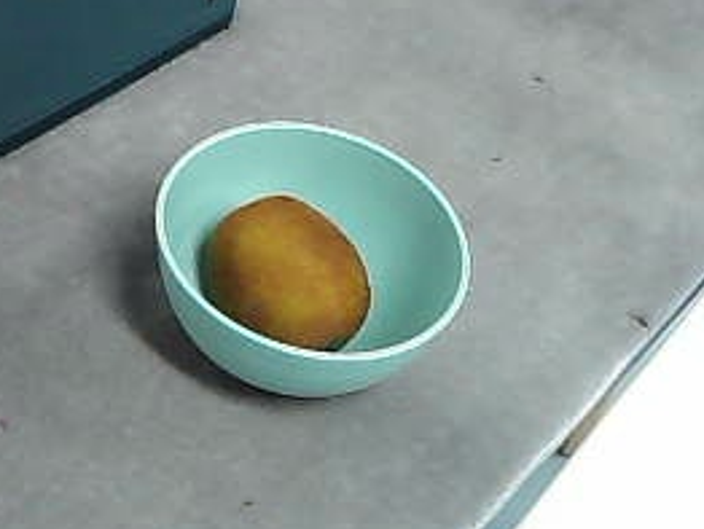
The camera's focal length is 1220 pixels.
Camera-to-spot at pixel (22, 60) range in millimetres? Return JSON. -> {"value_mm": 552}
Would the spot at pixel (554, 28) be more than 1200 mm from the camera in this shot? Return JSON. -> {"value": false}
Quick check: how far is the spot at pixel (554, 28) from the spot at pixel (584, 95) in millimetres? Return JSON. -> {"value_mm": 56}
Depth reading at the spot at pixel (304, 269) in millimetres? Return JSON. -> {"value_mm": 455}
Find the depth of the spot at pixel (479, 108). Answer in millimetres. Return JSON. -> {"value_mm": 617}
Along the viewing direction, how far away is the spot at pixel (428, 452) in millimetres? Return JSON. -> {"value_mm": 469}
